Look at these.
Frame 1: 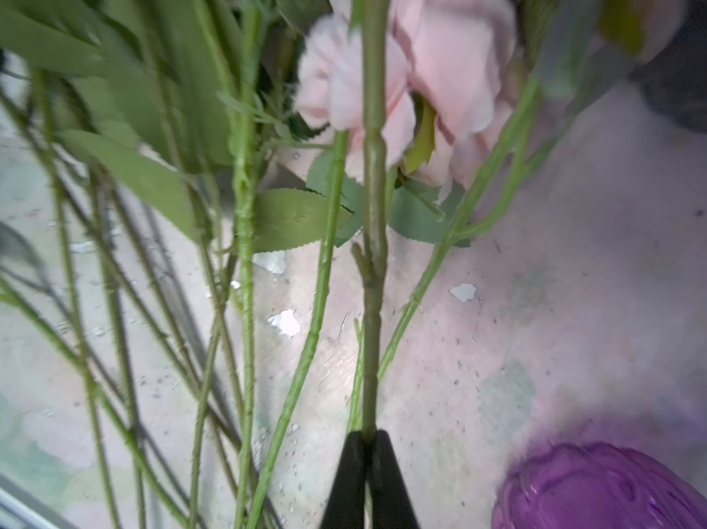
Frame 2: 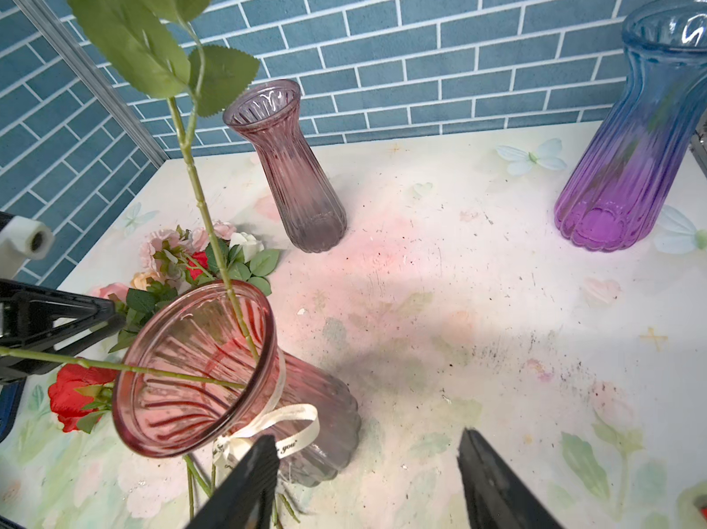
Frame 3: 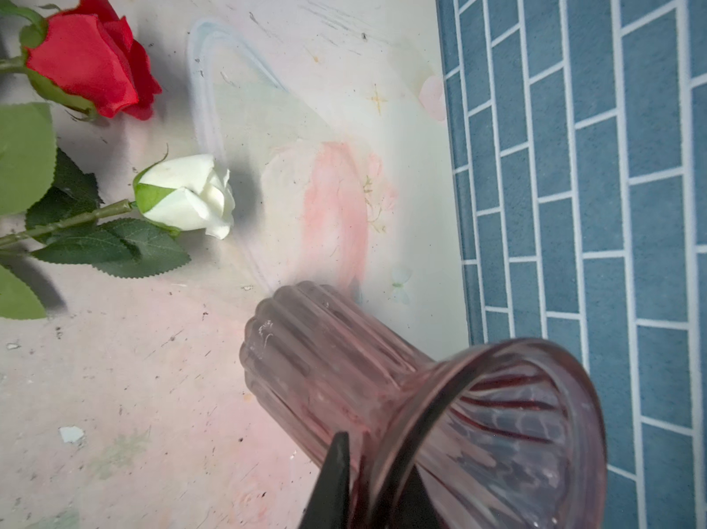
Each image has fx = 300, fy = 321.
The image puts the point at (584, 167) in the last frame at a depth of 30 cm.
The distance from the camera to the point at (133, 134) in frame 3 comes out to 21 cm.
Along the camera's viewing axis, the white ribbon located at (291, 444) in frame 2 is 17 cm out.
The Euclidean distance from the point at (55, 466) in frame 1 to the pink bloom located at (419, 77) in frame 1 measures 30 cm.
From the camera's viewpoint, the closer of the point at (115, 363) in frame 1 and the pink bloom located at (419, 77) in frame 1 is the pink bloom located at (419, 77) in frame 1.
